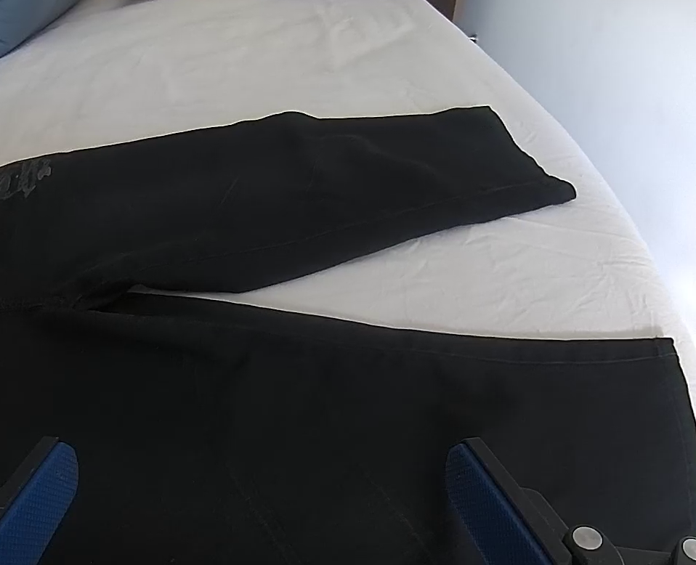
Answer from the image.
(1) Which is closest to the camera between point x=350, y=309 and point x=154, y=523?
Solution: point x=154, y=523
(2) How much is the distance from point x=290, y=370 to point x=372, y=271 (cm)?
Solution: 11.3
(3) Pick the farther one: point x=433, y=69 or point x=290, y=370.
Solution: point x=433, y=69
